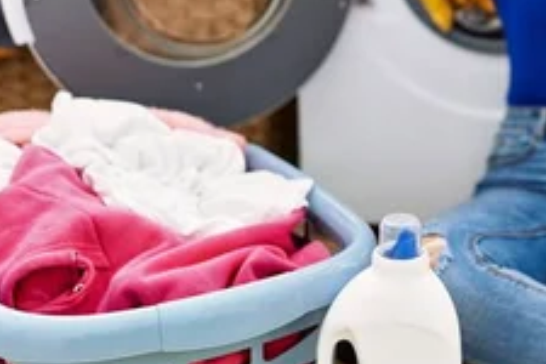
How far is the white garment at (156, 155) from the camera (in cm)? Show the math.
Endpoints: (52, 101), (300, 209)
Physical span: about 32.5 cm
Span in pixels = sqrt((300 - 52)^2 + (209 - 101)^2) = 270 px
Focal length: about 1340 px
Depth = focal length * physical span / span in pixels = 1340 * 32.5 / 270 = 161.3 cm
